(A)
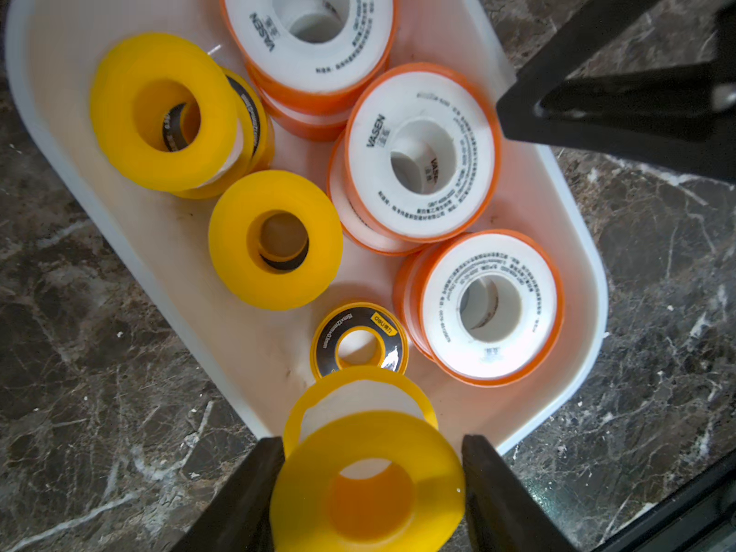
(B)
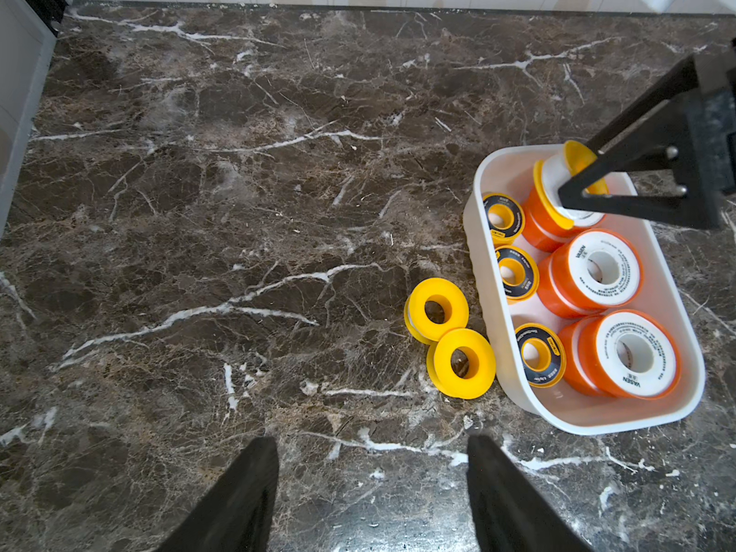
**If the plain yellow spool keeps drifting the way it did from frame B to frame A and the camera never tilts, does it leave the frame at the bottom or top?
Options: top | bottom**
top

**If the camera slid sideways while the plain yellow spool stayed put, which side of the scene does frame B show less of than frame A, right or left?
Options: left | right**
right

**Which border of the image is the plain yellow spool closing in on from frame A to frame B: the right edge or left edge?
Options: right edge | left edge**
right edge

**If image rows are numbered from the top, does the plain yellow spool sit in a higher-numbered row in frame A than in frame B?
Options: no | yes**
no

